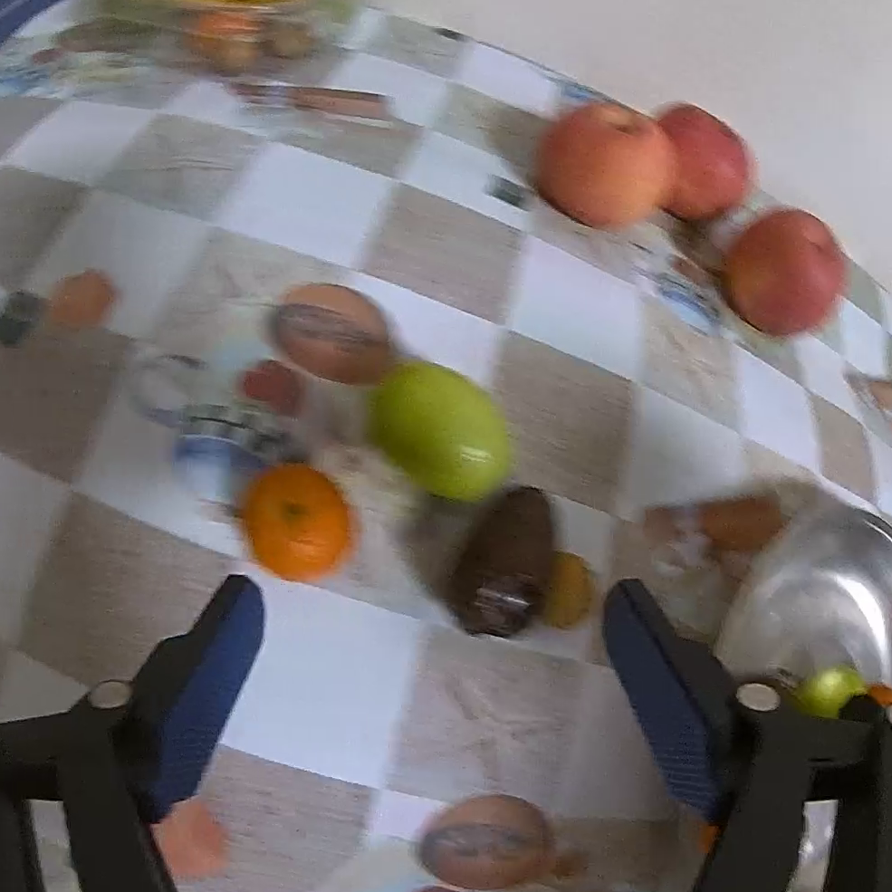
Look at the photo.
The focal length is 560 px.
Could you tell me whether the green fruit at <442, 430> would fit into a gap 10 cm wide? Yes.
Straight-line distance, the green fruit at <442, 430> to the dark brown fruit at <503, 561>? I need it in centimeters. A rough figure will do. 4
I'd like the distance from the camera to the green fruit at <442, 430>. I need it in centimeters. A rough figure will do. 17
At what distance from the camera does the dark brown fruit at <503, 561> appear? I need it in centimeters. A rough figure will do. 16
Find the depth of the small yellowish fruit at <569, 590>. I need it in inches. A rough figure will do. 7
